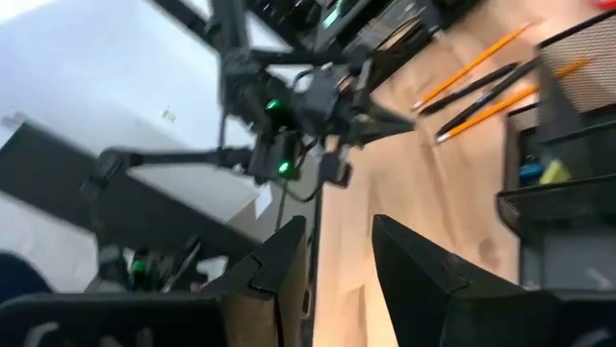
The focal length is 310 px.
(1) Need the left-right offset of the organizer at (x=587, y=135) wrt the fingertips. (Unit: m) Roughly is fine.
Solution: 0.16 m to the right.
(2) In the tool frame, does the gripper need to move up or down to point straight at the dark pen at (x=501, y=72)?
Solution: Up.
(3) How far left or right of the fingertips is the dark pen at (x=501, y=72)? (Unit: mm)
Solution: 232 mm to the right.
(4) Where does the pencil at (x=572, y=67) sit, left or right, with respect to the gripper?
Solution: Right.
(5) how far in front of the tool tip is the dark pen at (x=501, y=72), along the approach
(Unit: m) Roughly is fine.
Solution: 0.33 m.
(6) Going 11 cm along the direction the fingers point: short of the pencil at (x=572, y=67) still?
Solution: Yes.
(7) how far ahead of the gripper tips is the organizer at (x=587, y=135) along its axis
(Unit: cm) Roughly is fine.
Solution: 9 cm.
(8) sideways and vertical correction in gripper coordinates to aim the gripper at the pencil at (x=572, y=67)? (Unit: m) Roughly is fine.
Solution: 0.21 m to the right, 0.05 m up.
